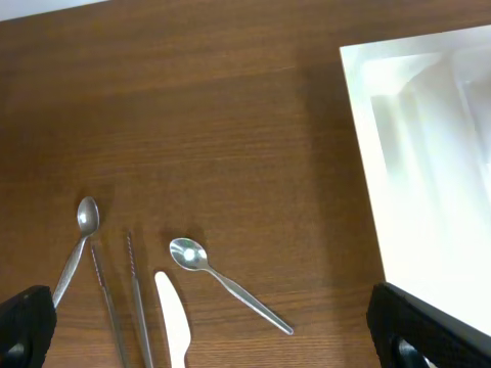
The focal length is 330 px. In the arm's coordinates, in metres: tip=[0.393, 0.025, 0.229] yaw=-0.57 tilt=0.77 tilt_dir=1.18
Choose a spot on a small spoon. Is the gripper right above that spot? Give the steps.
Small spoon: pixel (236, 290)
Spot straight below the gripper: (254, 291)
Error right in the picture ≈ -0.018 m
Error up in the picture ≈ 0.000 m
Picture right, in the arm's axes = (cos(yaw), sin(yaw)) = (cos(-0.57), sin(-0.57)) = (0.842, -0.540)
Picture up, in the arm's axes = (-sin(yaw), cos(yaw)) = (0.540, 0.842)
Move = error right * picture right + error up * picture up = -0.018 * (0.842, -0.540) + 0.000 * (0.540, 0.842) = (-0.015, 0.010) m
Target = tip + move = (0.393, 0.025) + (-0.015, 0.010) = (0.378, 0.035) m
Distance to move = sqrt((-0.015)^2 + 0.010^2) = 0.018 m
Lined up (within 0.02 m)? 0.018 < 0.02, so yes
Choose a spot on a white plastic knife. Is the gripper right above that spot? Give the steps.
White plastic knife: pixel (174, 327)
Spot straight below the gripper: (254, 291)
Error right in the picture ≈ -0.079 m
Error up in the picture ≈ -0.035 m
Picture right, in the arm's axes = (cos(yaw), sin(yaw)) = (cos(-0.57), sin(-0.57)) = (0.842, -0.540)
Picture up, in the arm's axes = (-sin(yaw), cos(yaw)) = (0.540, 0.842)
Move = error right * picture right + error up * picture up = -0.079 * (0.842, -0.540) + (-0.035) * (0.540, 0.842) = (-0.085, 0.013) m
Target = tip + move = (0.393, 0.025) + (-0.085, 0.013) = (0.308, 0.038) m
Distance to move = sqrt((-0.085)^2 + 0.013^2) = 0.086 m
Lined up (within 0.02 m)? 0.086 >= 0.02, so no
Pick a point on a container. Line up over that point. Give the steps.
Container: pixel (417, 153)
Spot straight below the gripper: (254, 291)
Error right in the picture ≈ 0.164 m
Error up in the picture ≈ 0.132 m
Picture right, in the arm's axes = (cos(yaw), sin(yaw)) = (cos(-0.57), sin(-0.57)) = (0.842, -0.540)
Picture up, in the arm's axes = (-sin(yaw), cos(yaw)) = (0.540, 0.842)
Move = error right * picture right + error up * picture up = 0.164 * (0.842, -0.540) + 0.132 * (0.540, 0.842) = (0.209, 0.023) m
Target = tip + move = (0.393, 0.025) + (0.209, 0.023) = (0.602, 0.048) m
Distance to move = sqrt(0.209^2 + 0.023^2) = 0.210 m
Already lined up (within 0.02 m)? 0.210 >= 0.02, so no
